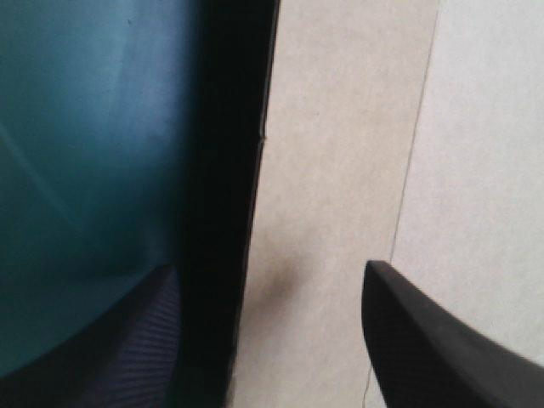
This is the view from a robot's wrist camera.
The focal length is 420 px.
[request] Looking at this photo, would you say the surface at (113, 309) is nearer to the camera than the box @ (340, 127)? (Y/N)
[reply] Y
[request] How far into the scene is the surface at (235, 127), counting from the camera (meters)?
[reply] I'd estimate 0.148 m.
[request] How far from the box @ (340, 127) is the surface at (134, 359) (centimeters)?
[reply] ~9.4 cm
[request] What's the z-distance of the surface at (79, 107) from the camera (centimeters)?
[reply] It's roughly 12.4 cm from the lens.
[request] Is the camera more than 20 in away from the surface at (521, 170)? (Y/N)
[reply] N
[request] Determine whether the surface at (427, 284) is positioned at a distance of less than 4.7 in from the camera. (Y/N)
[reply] N
